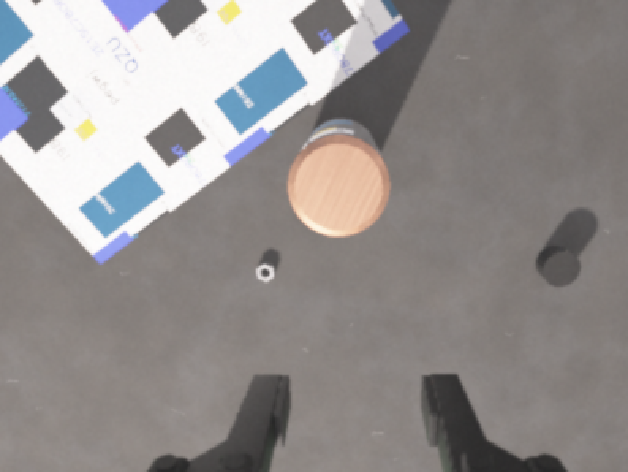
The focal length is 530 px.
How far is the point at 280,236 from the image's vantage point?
422mm

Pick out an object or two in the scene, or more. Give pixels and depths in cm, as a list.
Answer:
- nut (263, 276): 42.7 cm
- can (339, 179): 27.2 cm
- cap (557, 265): 39.7 cm

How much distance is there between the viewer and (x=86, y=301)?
0.45m

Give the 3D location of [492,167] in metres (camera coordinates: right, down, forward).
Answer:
(0.136, -0.052, 0.397)

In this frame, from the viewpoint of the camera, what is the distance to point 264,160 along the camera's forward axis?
40.6 centimetres

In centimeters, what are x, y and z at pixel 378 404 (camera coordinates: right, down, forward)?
(5.8, 14.9, 45.9)

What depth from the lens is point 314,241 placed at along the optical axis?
422mm

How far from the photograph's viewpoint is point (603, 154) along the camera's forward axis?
1.276 ft

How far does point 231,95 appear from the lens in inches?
15.55

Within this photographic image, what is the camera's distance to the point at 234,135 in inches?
15.85

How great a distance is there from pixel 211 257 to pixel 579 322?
0.31 m

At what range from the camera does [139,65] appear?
15.49 inches
